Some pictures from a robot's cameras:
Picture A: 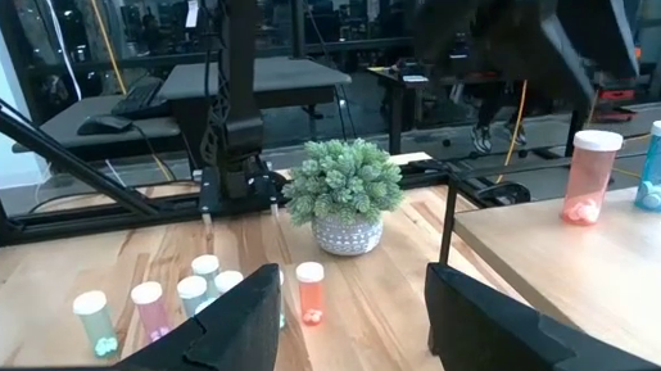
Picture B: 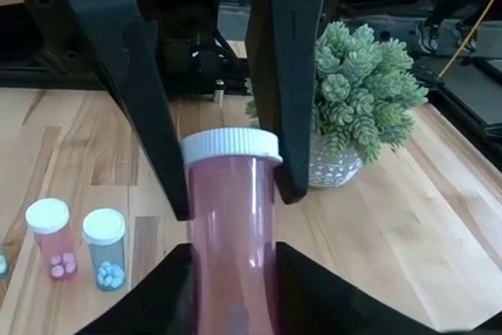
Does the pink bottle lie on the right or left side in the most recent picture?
Left.
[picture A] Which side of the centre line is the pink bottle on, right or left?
Right.
